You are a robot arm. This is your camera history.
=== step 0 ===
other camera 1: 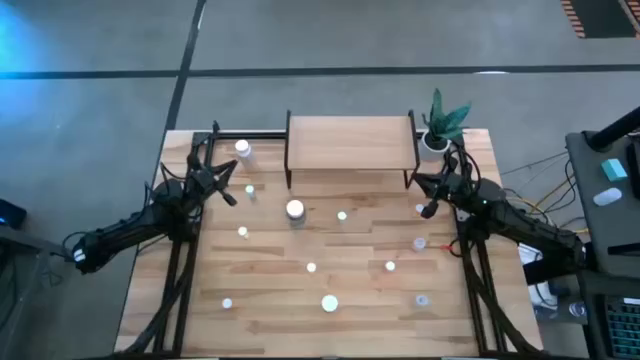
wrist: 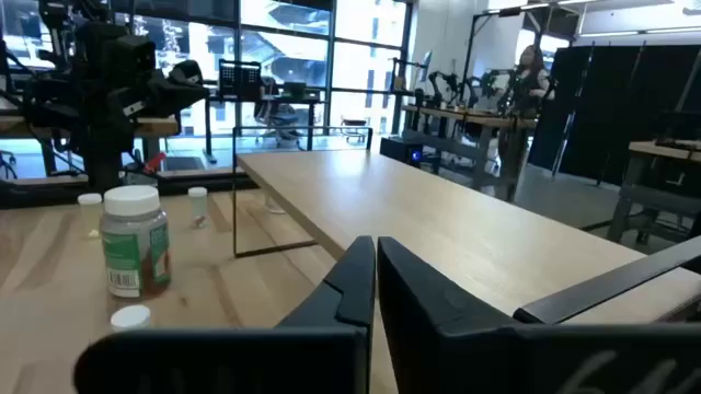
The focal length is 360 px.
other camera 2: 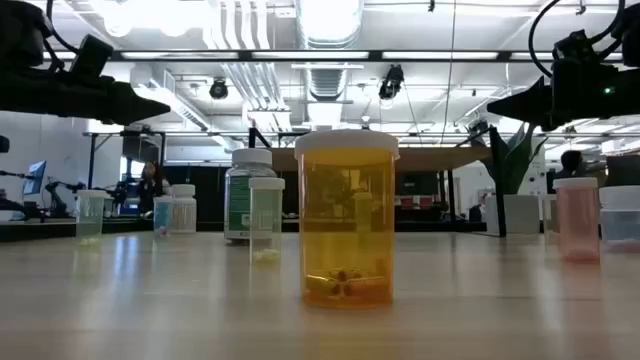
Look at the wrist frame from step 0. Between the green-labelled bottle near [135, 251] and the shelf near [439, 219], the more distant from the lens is the green-labelled bottle.
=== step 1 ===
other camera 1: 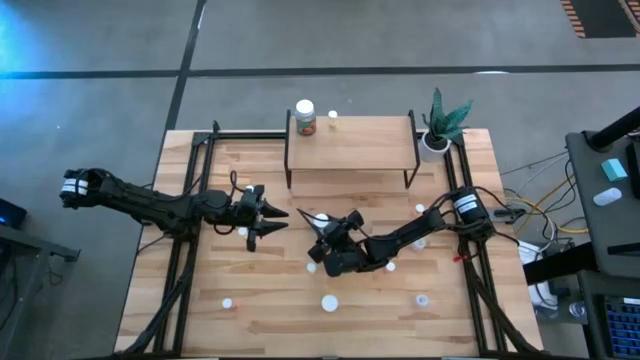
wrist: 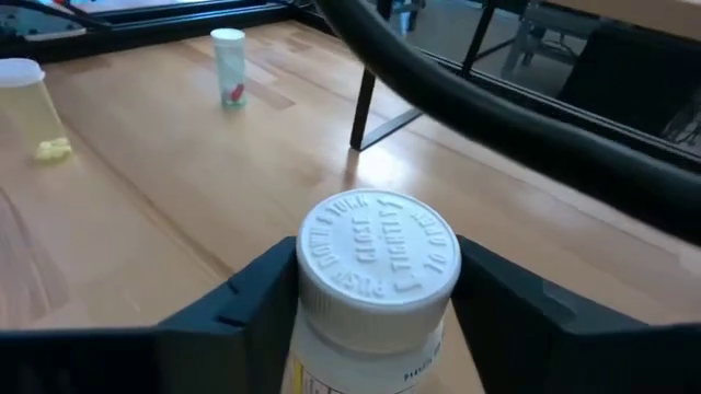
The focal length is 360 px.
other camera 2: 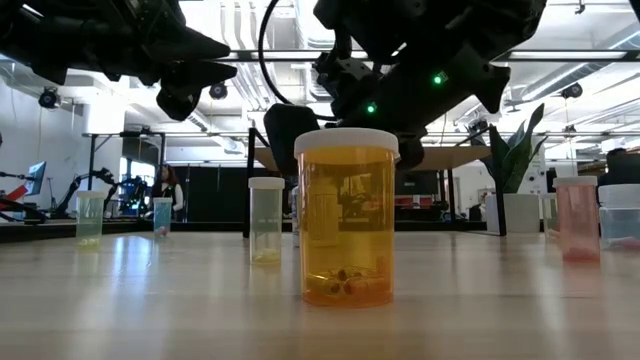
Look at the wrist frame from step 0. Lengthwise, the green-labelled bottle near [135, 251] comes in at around 114 mm.
